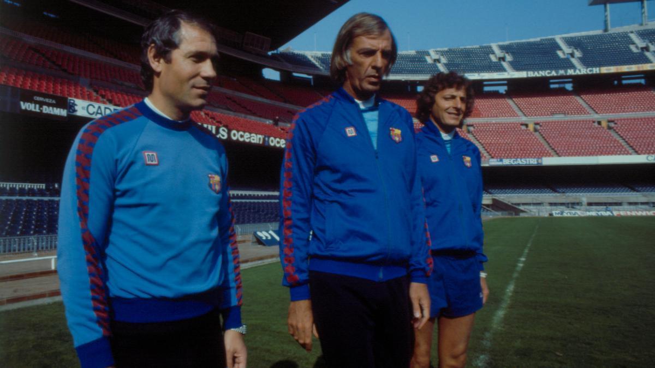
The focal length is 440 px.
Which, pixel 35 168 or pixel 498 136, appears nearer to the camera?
pixel 35 168

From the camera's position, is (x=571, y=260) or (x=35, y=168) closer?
(x=571, y=260)

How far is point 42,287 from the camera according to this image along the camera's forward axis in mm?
7566

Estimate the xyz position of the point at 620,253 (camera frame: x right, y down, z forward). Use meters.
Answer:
(7.88, 1.87, 11.84)

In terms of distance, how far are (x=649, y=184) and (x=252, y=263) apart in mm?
39116

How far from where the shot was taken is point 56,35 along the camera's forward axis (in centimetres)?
2262

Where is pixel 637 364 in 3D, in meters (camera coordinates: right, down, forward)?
(2.83, 1.65, 4.02)

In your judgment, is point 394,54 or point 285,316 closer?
point 394,54

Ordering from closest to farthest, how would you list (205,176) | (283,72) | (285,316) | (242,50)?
1. (205,176)
2. (285,316)
3. (242,50)
4. (283,72)

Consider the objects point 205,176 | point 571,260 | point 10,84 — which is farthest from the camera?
point 10,84

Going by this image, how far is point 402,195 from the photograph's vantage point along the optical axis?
2.01 metres

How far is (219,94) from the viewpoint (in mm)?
28344

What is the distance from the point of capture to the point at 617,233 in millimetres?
17625

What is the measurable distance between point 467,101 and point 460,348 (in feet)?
5.72

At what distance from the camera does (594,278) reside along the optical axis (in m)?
8.43

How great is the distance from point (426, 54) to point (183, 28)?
46401mm

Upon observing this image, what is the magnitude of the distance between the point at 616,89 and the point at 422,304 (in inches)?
1925

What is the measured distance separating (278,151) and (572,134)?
1102 inches

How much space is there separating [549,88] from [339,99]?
1881 inches

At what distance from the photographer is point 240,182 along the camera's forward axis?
86.1ft

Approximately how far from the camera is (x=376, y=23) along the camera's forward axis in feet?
6.90

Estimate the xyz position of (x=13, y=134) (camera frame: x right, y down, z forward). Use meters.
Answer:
(-12.48, -1.98, 17.50)

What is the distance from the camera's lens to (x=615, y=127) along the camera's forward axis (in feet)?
129
